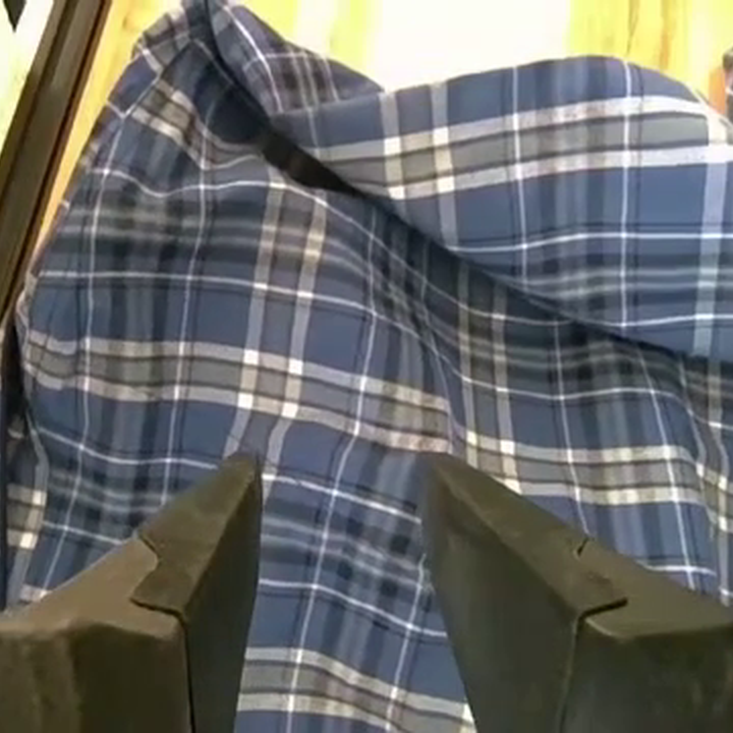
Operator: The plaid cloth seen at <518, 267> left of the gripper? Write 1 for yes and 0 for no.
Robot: 0
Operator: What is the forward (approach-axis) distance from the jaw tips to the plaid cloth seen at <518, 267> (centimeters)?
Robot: 14.8
